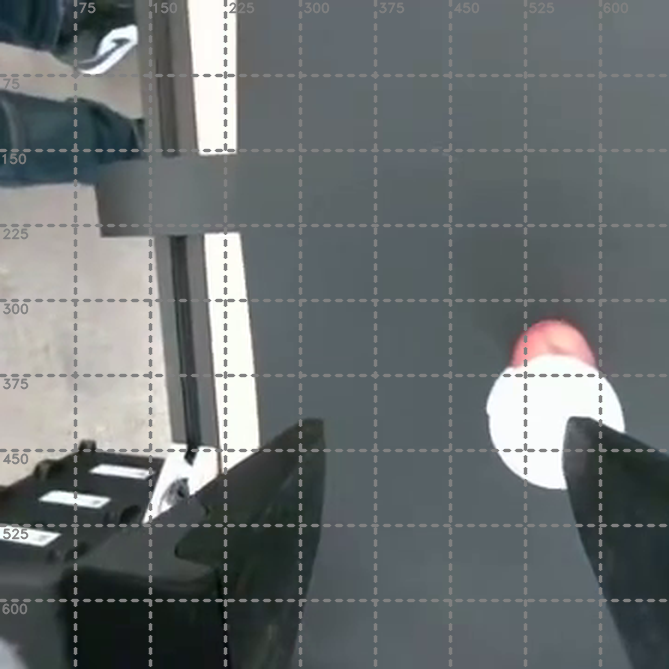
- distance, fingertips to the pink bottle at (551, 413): 3 cm
